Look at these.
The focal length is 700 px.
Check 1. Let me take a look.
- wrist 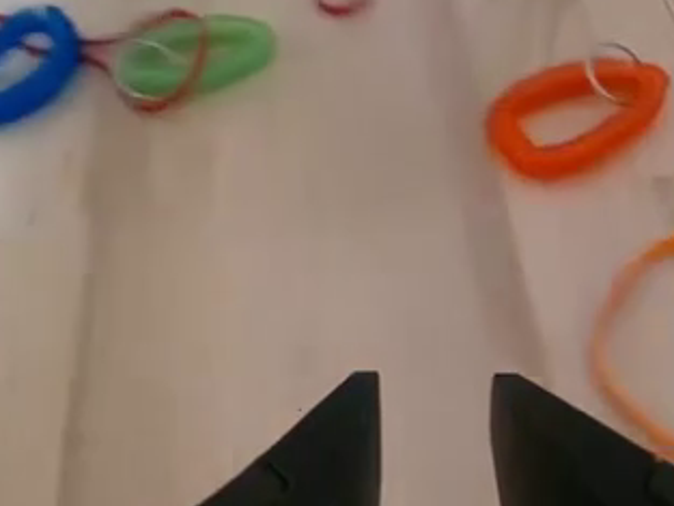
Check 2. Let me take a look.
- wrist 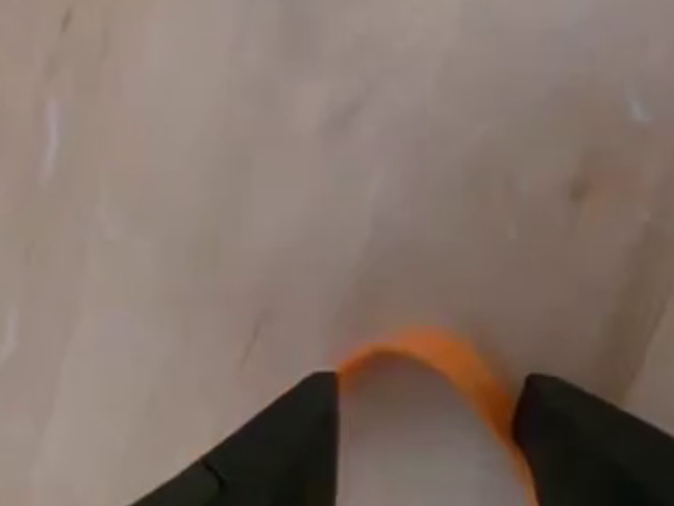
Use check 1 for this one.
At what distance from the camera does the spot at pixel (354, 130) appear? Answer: About 0.245 metres.
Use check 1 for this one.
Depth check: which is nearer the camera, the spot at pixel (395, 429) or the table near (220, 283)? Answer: The spot at pixel (395, 429) is closest.
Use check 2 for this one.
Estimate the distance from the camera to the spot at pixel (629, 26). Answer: Close to 0.088 metres.
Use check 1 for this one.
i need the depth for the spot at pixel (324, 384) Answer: Approximately 0.197 metres.
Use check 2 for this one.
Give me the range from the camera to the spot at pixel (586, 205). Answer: Roughly 0.093 metres.
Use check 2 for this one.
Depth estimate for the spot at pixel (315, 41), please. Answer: I'd estimate 0.100 metres.
